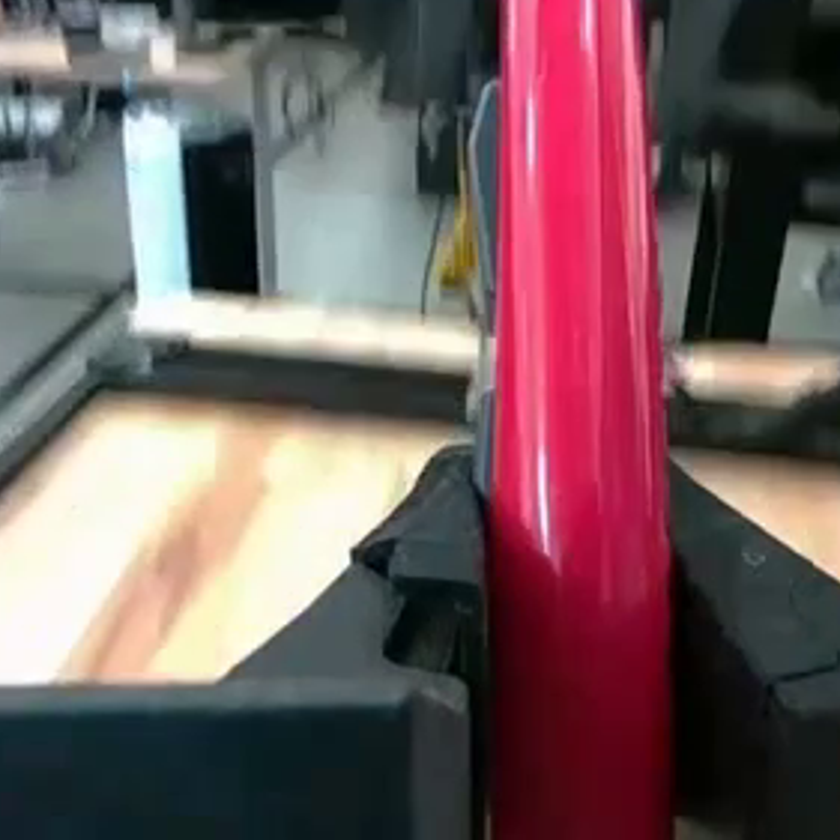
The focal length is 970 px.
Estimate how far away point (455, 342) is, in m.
0.821
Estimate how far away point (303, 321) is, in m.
0.846
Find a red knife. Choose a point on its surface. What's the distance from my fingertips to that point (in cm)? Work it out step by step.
Where the fingertips would meet: pixel (553, 480), depth: about 11.0 cm
Red knife: pixel (560, 273), depth: about 8.1 cm
Forward = object depth - fingertip depth = 8.1 - 11.0 = -2.9 cm
Right of the fingertips: about -0.2 cm
Down from the fingertips: about -2.2 cm
Straight-line distance = sqrt(forward^2 + right^2 + down^2) = sqrt((-2.9)^2 + (-0.2)^2 + (-2.2)^2) = 3.6 cm
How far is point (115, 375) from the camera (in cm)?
74.1
